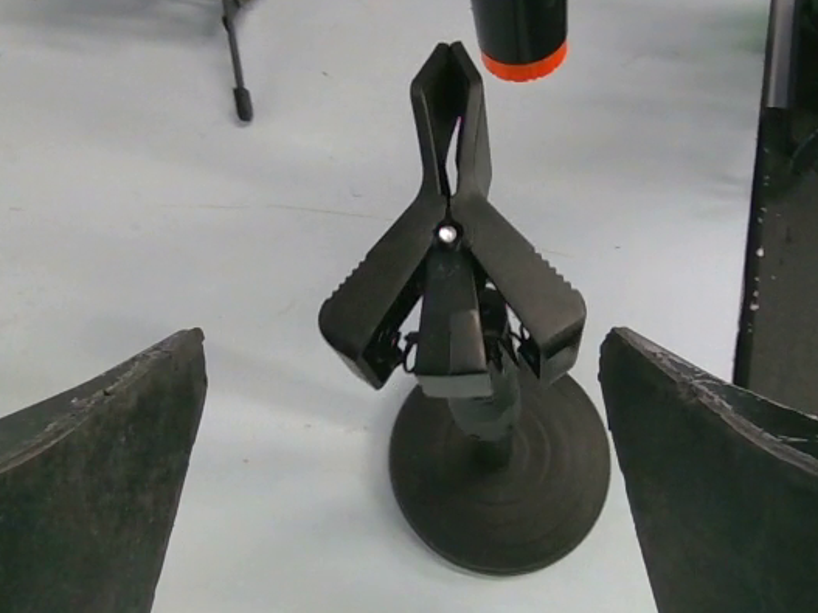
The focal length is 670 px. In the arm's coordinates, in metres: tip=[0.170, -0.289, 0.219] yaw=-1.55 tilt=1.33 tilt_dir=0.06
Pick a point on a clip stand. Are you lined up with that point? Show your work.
Clip stand: at (499, 460)
Where the gripper would land if lowered vertically: (402, 345)
Gap right in the image: about 0.013 m
Gap up in the image: about 0.009 m (as if seen from straight overhead; perspective puts the point's pixel below the landing spot)
Image right, in the arm's axes = (cos(yaw), sin(yaw)) = (cos(-1.55), sin(-1.55)) = (0.021, -1.000)
Image up, in the arm's axes = (-sin(yaw), cos(yaw)) = (1.000, 0.021)
Move = gap right * image right + gap up * image up = 0.013 * (0.021, -1.000) + 0.009 * (1.000, 0.021) = (0.009, -0.013) m
Goal = tip + move = (0.170, -0.289) + (0.009, -0.013) = (0.179, -0.302) m
Distance to move = sqrt(0.009^2 + (-0.013)^2) = 0.016 m
Lined up (within 0.02 m)? 0.016 < 0.02, so yes
